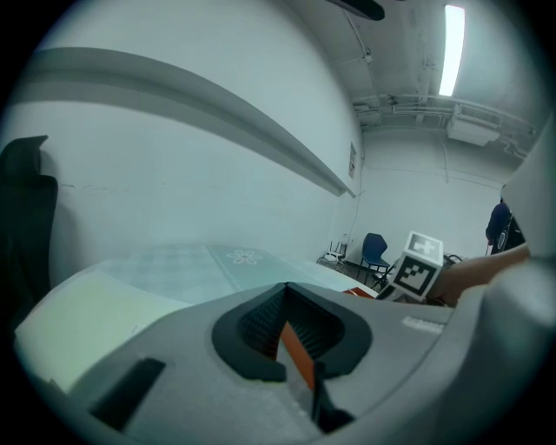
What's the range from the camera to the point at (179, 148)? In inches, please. ~19.0 inches
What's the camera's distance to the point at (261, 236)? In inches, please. ~38.3 inches
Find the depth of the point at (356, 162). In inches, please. ~82.7 inches
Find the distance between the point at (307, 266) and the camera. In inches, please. ~23.5 inches
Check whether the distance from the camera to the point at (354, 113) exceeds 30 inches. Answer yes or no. Yes
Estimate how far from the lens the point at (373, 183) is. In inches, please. ~88.5 inches
